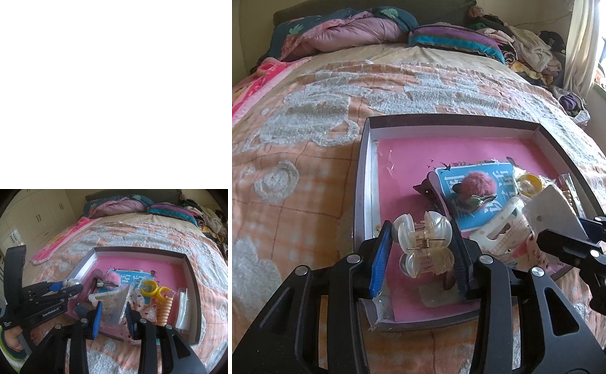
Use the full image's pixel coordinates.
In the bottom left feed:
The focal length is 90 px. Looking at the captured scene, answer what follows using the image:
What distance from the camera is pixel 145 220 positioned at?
535 millimetres

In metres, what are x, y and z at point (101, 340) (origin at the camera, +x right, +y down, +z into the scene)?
(-0.022, 0.109, 0.136)

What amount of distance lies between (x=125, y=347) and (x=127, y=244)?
1.073ft

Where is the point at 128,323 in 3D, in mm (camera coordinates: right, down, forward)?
(16, 44, 86)

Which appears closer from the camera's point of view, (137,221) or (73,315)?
(73,315)

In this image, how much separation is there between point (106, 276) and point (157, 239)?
28.5 cm

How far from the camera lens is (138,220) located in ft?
1.853

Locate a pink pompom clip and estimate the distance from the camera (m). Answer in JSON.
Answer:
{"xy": [111, 280], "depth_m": 0.180}

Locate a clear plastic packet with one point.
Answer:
(121, 301)

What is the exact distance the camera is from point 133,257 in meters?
0.252

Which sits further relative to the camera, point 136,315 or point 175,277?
point 175,277

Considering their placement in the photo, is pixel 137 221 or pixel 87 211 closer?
pixel 137 221

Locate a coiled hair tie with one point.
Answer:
(163,310)

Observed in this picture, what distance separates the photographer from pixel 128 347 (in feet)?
0.393

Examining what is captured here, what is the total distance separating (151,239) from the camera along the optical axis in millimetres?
309

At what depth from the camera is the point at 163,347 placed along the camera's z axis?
4.8 cm

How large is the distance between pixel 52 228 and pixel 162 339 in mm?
2654

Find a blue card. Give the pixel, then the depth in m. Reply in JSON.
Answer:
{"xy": [132, 277], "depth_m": 0.206}

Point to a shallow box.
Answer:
(189, 269)

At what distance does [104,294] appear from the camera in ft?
0.544

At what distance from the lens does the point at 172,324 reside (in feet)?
0.359

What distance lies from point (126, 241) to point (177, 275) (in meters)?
0.241
